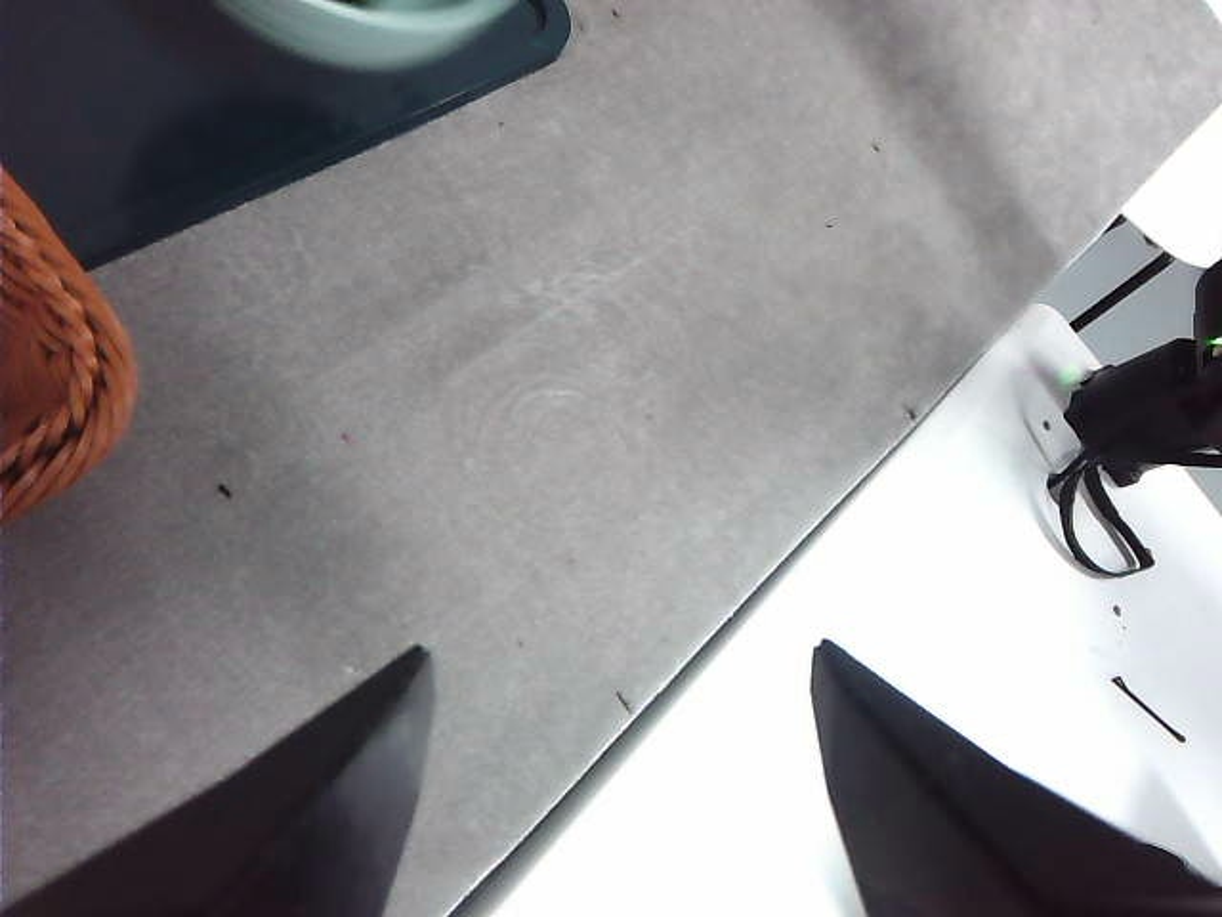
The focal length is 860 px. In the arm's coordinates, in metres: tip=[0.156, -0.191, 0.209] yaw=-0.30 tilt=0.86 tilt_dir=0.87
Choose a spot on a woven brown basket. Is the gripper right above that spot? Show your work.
Woven brown basket: at (65, 348)
Where the gripper would land: (390, 766)
Gap right in the picture: about -0.103 m
Gap up in the picture: about 0.094 m
Picture right, in the arm's axes = (cos(yaw), sin(yaw)) = (cos(-0.30), sin(-0.30)) = (0.955, -0.296)
Picture up, in the arm's axes = (-sin(yaw), cos(yaw)) = (0.296, 0.955)
Move = gap right * picture right + gap up * picture up = -0.103 * (0.955, -0.296) + 0.094 * (0.296, 0.955) = (-0.071, 0.120) m
New position = tip + move = (0.156, -0.191) + (-0.071, 0.120) = (0.085, -0.071) m
Length of the move = sqrt((-0.071)^2 + 0.120^2) = 0.139 m
Lined up (within 0.02 m)? 0.139 >= 0.02, so no
